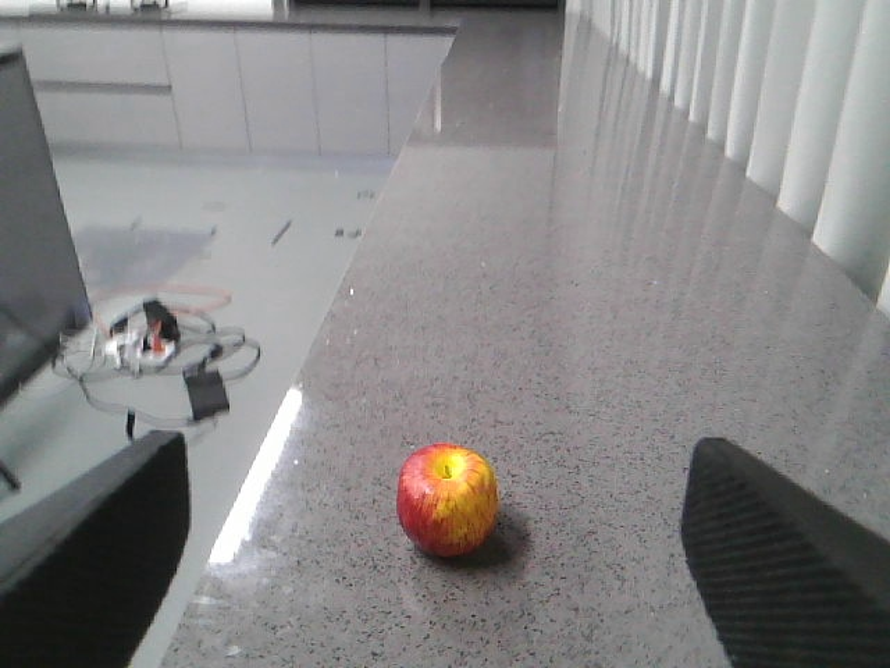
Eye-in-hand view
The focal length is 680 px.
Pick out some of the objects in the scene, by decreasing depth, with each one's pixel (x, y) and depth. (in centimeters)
black power adapter: [206, 388]; 208.2 cm
red apple: [448, 501]; 45.8 cm

